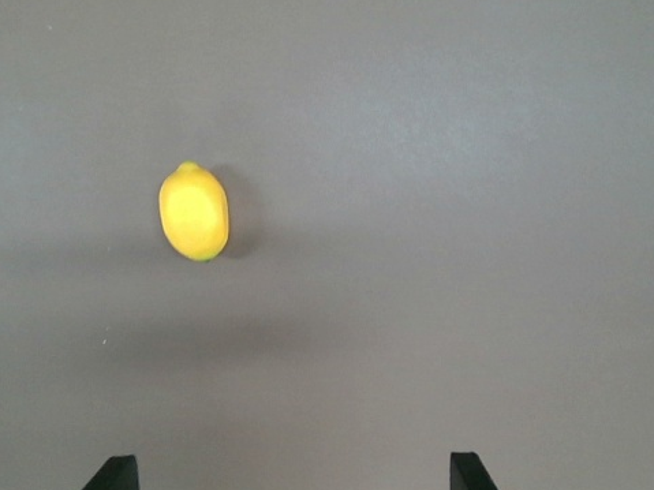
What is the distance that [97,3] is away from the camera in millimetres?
503

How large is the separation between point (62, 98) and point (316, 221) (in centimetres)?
27.1

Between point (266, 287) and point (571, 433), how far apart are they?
1.170ft

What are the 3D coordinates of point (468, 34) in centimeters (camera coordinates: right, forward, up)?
(13.3, 50.1, 19.6)

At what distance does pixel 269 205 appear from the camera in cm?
52.3

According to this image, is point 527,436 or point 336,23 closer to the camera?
point 336,23

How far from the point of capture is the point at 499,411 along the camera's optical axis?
21.45 inches

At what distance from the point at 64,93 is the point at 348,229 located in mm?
304

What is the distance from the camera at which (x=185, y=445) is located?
1.821 feet

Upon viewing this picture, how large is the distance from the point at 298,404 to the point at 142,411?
165 millimetres

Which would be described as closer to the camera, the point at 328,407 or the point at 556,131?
the point at 556,131

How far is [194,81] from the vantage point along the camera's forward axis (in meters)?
0.51

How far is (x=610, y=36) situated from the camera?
0.50 m

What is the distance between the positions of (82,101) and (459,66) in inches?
14.23

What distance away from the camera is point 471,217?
1.711ft

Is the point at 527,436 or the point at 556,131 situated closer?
the point at 556,131

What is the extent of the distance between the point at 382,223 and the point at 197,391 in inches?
10.24

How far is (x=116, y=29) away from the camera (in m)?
0.51

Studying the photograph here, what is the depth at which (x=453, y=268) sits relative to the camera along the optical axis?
0.53 meters

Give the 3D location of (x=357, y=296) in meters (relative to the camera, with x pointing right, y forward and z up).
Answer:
(0.030, 0.533, -0.053)

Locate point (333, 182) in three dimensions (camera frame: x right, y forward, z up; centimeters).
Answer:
(0.7, 52.0, 6.1)
